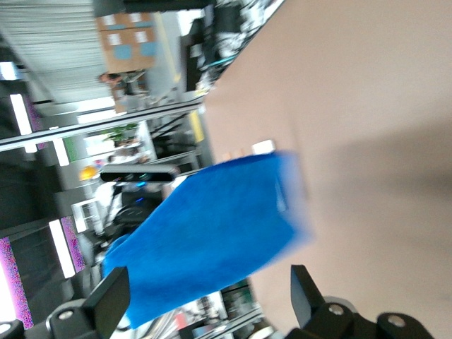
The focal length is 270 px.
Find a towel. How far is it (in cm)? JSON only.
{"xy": [231, 217], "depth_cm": 25.4}
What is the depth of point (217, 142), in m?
1.330
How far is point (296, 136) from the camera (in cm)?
76.4
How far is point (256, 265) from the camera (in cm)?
25.3
